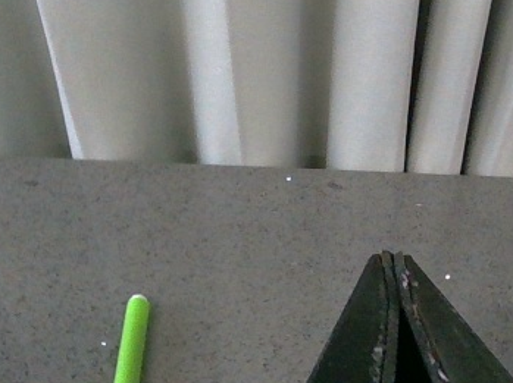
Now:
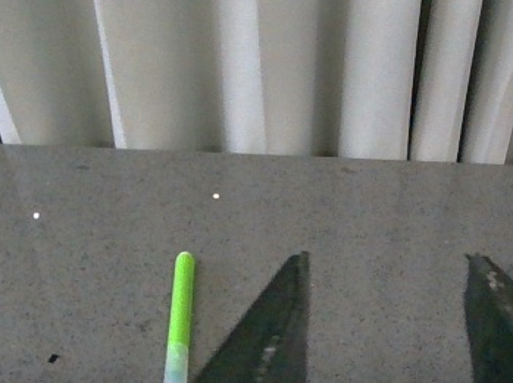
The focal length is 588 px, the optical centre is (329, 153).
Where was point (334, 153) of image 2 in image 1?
[321, 163]
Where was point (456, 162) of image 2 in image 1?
[460, 174]
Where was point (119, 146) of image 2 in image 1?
[76, 156]
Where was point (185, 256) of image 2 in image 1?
[138, 299]
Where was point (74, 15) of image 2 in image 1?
[17, 8]
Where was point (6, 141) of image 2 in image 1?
out of view
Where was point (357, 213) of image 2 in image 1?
[345, 240]
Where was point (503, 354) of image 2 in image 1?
on the gripper
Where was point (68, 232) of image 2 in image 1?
[6, 266]
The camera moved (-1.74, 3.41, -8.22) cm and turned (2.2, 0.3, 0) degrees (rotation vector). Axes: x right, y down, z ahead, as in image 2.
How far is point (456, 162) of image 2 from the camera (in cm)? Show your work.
Same point in image 1: (460, 174)
Lens distortion: small
Without the rotation = (460, 174) rotated by (-2.2, -0.3, 0) degrees = (457, 197)
Parallax in y = 197 - 162 = 35 px
Pixels from centre = 197 - 153 = 44 px
Depth = (focal length * move down - pixels from centre * move ahead) / parallax = (588 * 3.41 - 44 * (-8.22)) / 35 = (2005.08 - (-361.68)) / 35 = 2366.76 / 35 = 67.6 cm
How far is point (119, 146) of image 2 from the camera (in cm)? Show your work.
Same point in image 1: (76, 156)
Lens distortion: small
Without the rotation = (76, 156) rotated by (-2.2, -0.3, 0) degrees = (72, 179)
Parallax in x = 72 - 119 = -47 px
Pixels from centre = 72 - 329 = -257 px
Depth = (focal length * move right - pixels from centre * move ahead) / parallax = (588 * (-1.74) - (-257) * (-8.22)) / (-47) = (-1023.12 - 2112.54) / (-47) = -3135.66 / (-47) = 66.7 cm
